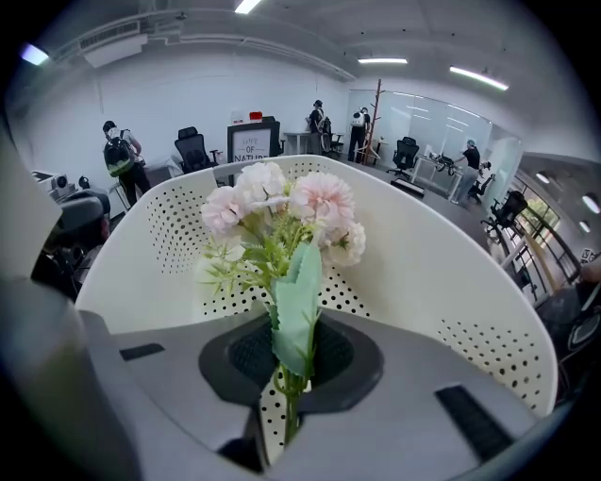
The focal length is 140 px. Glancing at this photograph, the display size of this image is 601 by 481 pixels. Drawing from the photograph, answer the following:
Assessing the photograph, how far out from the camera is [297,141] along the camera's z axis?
3.288 metres

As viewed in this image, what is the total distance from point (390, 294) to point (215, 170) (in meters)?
0.262

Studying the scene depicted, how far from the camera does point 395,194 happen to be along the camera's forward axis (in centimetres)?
11.5

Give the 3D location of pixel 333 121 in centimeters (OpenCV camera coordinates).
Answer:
(109.3, -387.3, 375.3)

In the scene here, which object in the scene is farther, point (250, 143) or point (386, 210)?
point (250, 143)

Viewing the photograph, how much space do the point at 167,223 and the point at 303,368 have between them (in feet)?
0.735

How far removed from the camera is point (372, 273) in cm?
16.0

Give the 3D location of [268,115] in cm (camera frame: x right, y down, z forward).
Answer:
(-75.6, -298.8, 269.1)

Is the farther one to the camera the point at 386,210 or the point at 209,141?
the point at 209,141

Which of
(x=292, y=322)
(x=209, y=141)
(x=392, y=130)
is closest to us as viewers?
(x=292, y=322)

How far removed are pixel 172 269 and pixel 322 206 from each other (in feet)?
0.640

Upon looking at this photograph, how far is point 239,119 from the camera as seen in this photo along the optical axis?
7.663 feet

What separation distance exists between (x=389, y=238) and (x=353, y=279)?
8.4 cm

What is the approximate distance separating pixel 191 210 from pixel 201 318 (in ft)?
0.489

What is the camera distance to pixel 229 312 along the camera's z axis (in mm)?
160

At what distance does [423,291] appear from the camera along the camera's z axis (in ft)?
0.343

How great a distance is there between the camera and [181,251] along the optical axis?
6.89 inches

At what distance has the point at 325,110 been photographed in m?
3.414

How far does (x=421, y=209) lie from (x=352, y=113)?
5755 millimetres

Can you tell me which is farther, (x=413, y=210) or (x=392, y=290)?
(x=392, y=290)

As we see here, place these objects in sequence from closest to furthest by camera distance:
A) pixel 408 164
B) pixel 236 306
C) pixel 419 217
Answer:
pixel 419 217 < pixel 236 306 < pixel 408 164

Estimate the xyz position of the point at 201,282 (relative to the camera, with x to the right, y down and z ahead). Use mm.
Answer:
(-145, 62, 180)

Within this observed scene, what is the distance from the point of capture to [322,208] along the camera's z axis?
0.353 feet
